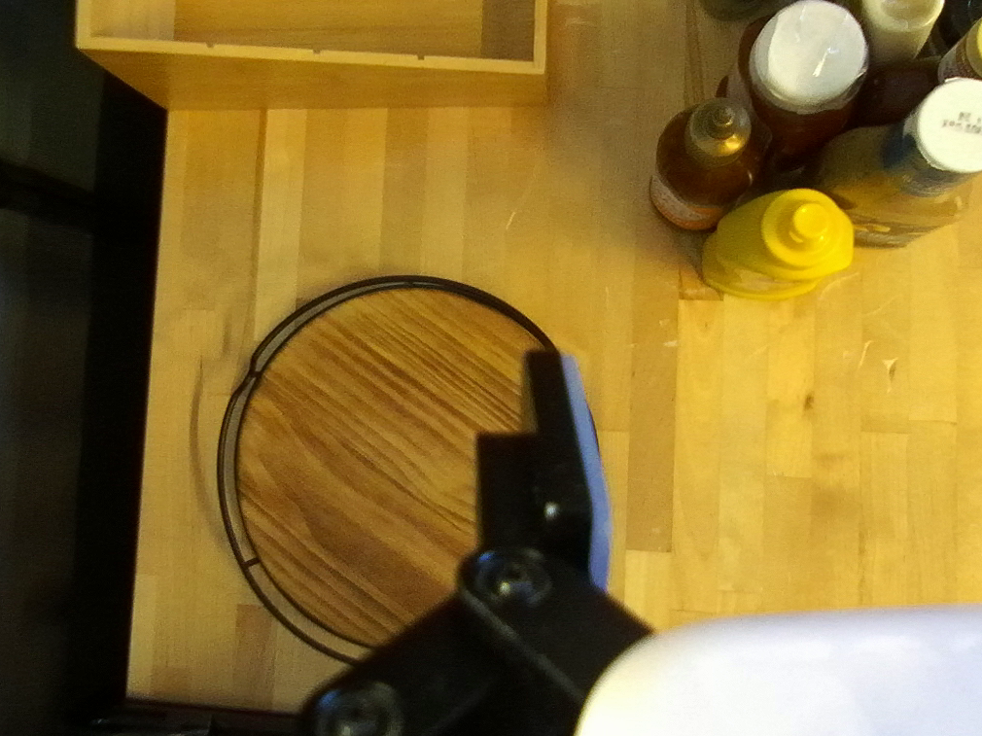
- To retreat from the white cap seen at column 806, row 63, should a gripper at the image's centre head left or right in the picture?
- left
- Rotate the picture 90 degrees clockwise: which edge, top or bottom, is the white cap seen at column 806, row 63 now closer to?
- bottom
